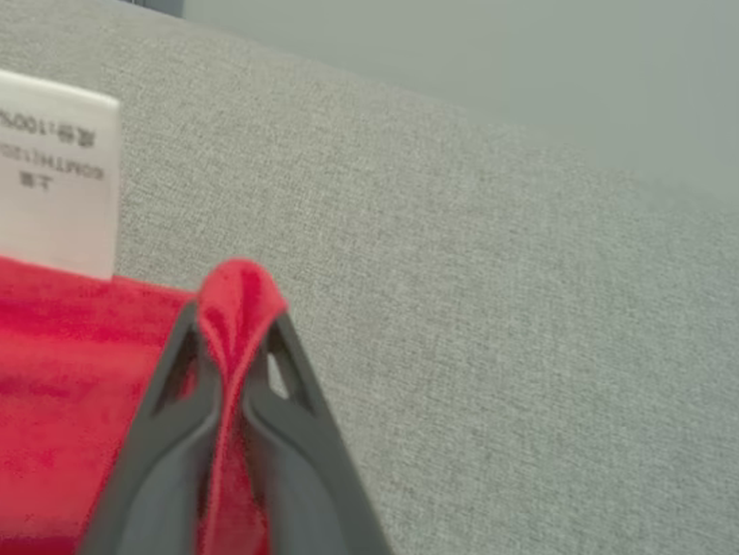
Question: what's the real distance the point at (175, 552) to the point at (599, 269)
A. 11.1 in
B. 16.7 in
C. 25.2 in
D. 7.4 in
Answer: A

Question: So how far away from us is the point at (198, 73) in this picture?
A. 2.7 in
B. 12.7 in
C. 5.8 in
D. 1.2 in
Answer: B

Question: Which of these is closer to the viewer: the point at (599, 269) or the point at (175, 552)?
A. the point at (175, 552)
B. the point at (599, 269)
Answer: A

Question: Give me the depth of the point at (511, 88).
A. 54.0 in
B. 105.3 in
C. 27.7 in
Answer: C

